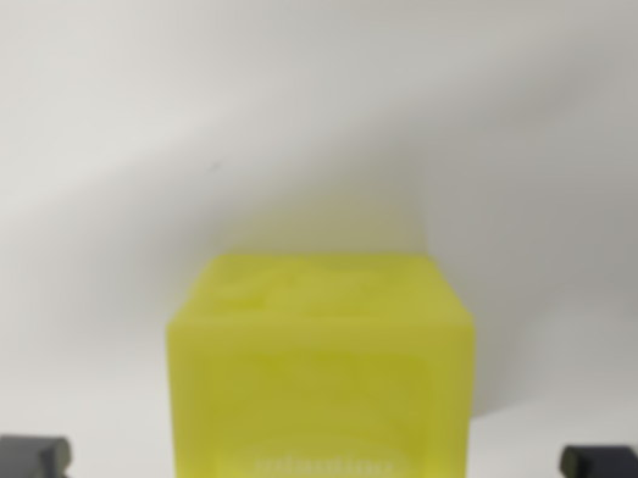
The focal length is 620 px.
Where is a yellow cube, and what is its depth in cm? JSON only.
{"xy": [323, 366], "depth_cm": 10.9}
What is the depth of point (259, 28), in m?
0.142
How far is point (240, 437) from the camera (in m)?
0.110
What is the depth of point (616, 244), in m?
0.156
